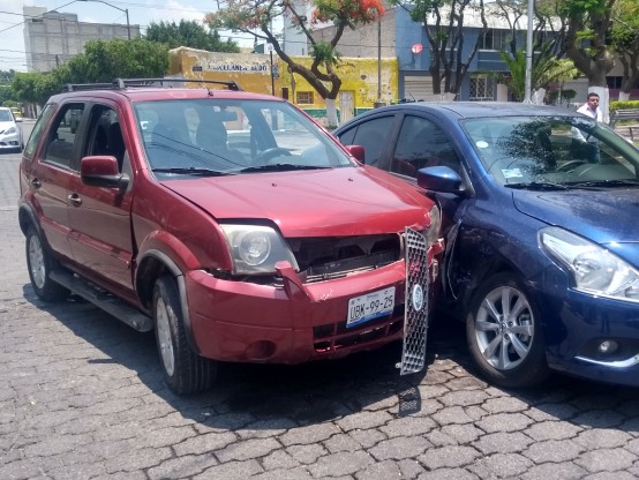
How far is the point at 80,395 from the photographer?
473 cm

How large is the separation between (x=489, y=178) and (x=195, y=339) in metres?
2.07

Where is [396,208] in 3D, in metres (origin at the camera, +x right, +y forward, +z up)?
(0.44, 4.57, 0.18)

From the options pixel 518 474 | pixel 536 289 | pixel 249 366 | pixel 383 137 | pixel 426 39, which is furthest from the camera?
pixel 426 39

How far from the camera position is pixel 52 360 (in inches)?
212

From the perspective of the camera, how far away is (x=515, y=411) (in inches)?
167

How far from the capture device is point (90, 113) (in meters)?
5.83

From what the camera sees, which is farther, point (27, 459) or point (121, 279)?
point (121, 279)

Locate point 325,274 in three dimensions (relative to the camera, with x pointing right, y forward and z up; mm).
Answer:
(35, 4242, -181)

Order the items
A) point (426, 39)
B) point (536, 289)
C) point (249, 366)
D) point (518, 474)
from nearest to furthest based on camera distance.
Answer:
1. point (518, 474)
2. point (536, 289)
3. point (249, 366)
4. point (426, 39)

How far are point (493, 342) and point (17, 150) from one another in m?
24.8

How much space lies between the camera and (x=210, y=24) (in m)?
33.5

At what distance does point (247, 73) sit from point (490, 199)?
38401 mm

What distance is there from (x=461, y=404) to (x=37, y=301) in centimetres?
418

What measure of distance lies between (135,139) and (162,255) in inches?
39.2

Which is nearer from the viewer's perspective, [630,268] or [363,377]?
[630,268]

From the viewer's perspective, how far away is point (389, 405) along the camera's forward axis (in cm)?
438

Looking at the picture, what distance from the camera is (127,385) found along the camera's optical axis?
4.83 metres

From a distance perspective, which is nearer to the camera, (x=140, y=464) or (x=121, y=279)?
(x=140, y=464)

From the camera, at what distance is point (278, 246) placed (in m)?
4.10

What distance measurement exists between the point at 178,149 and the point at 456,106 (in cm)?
204

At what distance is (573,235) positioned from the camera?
4213 mm

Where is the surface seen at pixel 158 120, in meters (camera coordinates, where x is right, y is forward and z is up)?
(-1.04, 5.26, 0.77)
